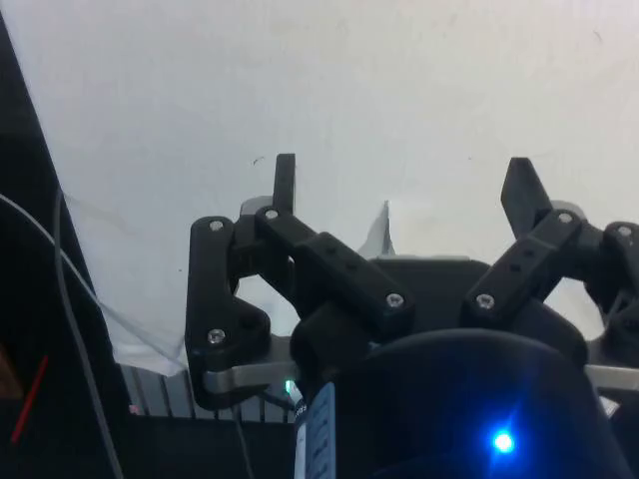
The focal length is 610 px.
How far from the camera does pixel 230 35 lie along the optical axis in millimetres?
557

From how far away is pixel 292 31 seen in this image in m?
0.55

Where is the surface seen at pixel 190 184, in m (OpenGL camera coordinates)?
(-0.148, 0.075, -0.686)

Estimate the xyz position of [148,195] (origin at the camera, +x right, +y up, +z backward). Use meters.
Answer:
(-0.199, 0.064, -0.701)

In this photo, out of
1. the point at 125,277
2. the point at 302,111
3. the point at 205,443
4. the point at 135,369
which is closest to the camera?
the point at 302,111

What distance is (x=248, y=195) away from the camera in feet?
2.28

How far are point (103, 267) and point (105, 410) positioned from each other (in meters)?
0.38

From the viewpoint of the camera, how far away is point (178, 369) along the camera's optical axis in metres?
0.94

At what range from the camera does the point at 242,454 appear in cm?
106.4

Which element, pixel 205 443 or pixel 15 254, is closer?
pixel 15 254

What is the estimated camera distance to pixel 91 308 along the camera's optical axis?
0.86m

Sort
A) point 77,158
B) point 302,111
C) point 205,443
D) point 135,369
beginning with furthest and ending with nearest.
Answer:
point 205,443 → point 135,369 → point 77,158 → point 302,111

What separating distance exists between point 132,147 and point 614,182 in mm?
519

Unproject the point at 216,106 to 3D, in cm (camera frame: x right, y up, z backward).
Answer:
(-10.5, 14.5, -61.2)

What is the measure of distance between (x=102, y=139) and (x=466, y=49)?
38.1 centimetres

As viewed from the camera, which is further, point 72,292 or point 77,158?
point 72,292

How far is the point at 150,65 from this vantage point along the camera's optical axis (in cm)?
58.3

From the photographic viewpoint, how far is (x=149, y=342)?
91.0cm

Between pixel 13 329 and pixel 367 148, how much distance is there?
0.71m

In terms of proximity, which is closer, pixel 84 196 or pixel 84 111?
pixel 84 111

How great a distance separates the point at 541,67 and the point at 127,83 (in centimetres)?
39.5

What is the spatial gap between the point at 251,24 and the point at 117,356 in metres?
0.60

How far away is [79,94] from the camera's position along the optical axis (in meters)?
0.61
